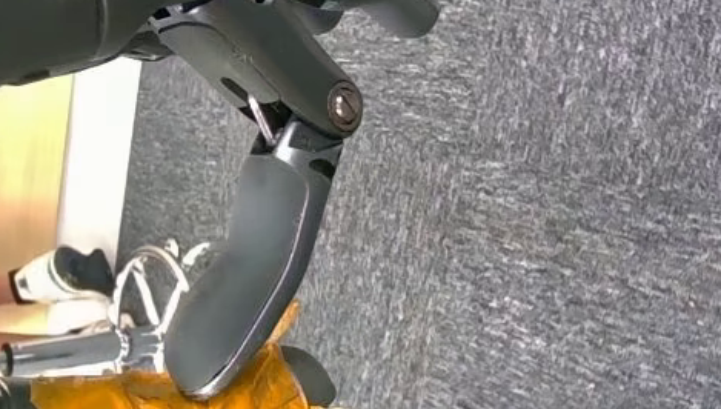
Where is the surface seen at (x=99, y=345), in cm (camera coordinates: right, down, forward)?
(-42.2, 22.7, 104.0)

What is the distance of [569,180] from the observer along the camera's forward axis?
0.64m

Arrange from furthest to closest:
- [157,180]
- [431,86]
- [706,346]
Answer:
[157,180] → [431,86] → [706,346]

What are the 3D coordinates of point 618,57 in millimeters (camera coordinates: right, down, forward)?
(229, -131, 606)

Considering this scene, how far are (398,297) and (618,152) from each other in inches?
11.92

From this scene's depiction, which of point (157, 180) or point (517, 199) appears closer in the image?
point (517, 199)

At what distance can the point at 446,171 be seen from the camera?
2.430ft

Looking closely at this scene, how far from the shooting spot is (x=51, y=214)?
1.51m

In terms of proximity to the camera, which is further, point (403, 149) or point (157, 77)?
point (157, 77)

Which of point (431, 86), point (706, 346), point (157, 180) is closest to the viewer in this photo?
point (706, 346)

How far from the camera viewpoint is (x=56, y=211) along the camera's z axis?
1.51 m

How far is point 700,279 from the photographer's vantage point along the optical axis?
0.55 metres

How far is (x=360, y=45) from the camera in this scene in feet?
2.75

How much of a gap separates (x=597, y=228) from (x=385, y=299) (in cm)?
27.9

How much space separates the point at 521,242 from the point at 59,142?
1177 millimetres

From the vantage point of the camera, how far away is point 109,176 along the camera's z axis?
4.375ft

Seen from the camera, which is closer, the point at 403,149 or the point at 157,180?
the point at 403,149

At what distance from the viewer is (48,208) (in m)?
1.50

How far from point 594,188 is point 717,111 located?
11.9 cm

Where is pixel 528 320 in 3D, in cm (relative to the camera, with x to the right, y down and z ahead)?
(16.4, 11.5, 66.5)

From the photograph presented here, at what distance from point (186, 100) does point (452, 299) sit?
639mm

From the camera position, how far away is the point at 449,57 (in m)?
0.74

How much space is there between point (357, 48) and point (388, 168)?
0.16 m
